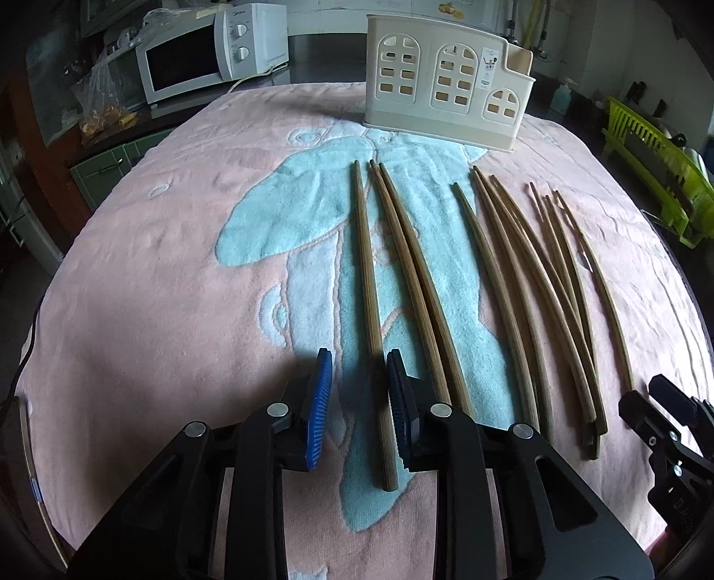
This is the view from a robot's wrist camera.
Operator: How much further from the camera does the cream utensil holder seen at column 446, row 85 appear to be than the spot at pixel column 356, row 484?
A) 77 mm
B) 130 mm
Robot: B) 130 mm
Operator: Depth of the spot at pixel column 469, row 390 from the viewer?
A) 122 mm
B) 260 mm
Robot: A) 122 mm
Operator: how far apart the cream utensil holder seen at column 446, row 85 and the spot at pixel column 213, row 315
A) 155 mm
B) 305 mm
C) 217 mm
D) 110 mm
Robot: B) 305 mm
